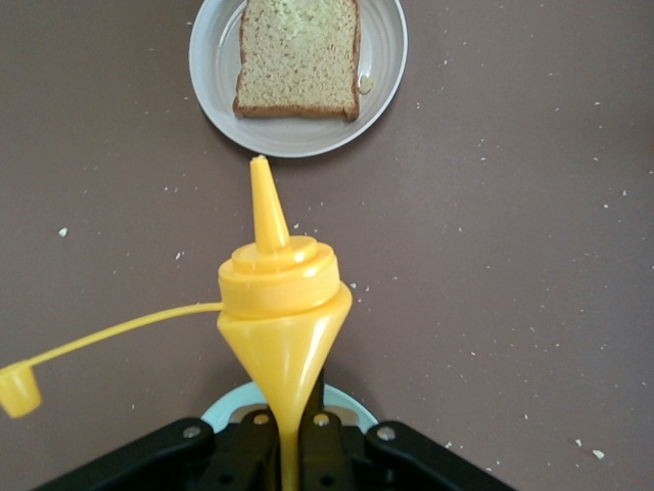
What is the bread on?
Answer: A white plate.
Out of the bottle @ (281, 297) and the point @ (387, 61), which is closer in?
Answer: bottle
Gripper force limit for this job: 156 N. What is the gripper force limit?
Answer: The gripper force limit is 156 N.
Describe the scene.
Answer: A black gripper holds a yellow squeeze bottle with its cap hanging open on a strap. Beyond it, a slice of bread sits on a white plate. The brownish-grey surface is scattered with small pale crumbs, and part of a light blue round object shows behind the gripper.
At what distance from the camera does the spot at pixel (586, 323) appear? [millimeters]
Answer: 336
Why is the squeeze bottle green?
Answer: It isn't green; it's yellow.
